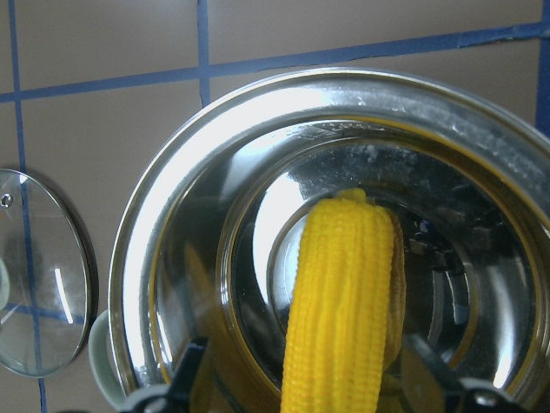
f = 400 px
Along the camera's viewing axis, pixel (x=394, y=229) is 21.3 cm out.
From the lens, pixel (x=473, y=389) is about 11.3 cm away.
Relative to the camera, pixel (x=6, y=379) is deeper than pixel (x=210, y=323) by 23.0 cm.
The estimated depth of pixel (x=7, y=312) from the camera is 47.2 cm.
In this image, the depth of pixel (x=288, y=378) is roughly 19.3 cm.
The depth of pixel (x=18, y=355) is 47.2 cm.
